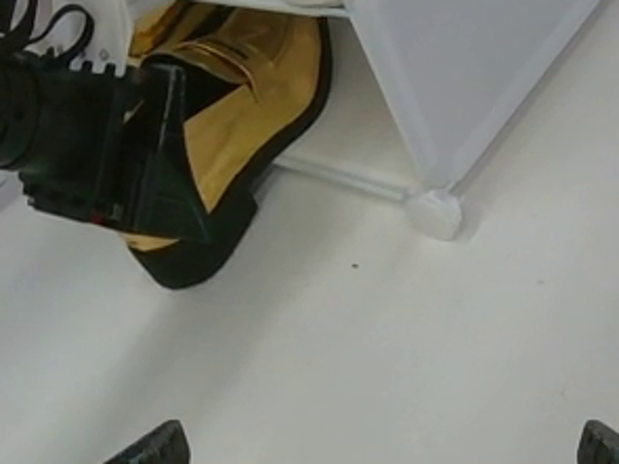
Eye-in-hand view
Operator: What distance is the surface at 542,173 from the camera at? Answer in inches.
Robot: Around 20.3 inches.
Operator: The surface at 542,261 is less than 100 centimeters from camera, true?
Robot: Yep.
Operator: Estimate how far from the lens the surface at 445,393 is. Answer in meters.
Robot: Around 0.435 meters.
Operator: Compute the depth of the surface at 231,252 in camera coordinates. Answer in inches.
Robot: Around 23.1 inches.
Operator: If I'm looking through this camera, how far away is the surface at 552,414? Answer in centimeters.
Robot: Around 40.0 centimeters.
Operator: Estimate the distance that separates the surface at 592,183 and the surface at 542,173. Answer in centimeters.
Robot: Around 3.5 centimeters.
